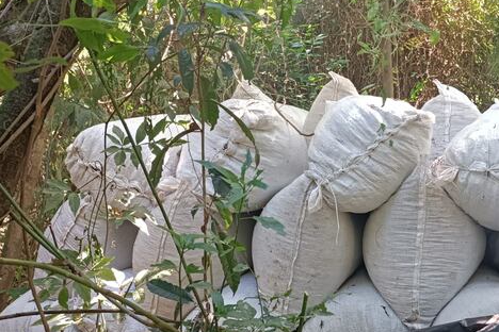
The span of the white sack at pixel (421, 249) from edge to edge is 0.43 m.
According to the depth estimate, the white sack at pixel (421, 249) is 4.06 m from the camera.
